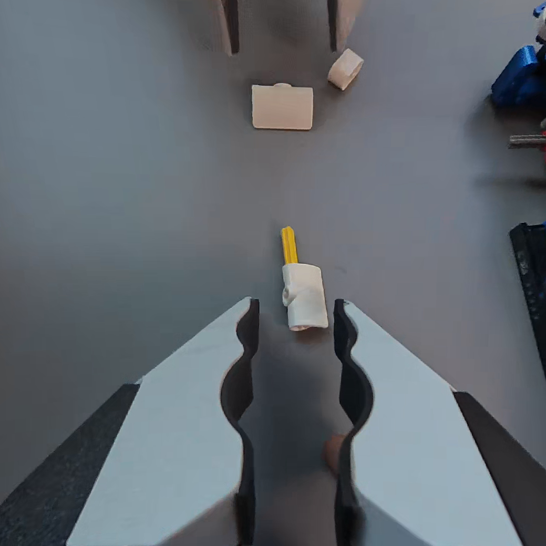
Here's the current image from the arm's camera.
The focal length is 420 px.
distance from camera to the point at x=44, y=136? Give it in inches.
7.0

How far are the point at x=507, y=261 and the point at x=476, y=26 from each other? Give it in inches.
4.4

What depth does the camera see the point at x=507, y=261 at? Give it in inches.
6.7

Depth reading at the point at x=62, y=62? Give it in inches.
7.4

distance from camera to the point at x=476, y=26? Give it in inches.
8.1

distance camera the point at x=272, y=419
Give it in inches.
5.7

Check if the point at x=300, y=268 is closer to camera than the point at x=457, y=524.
nope

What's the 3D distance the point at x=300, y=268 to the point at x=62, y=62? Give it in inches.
4.9

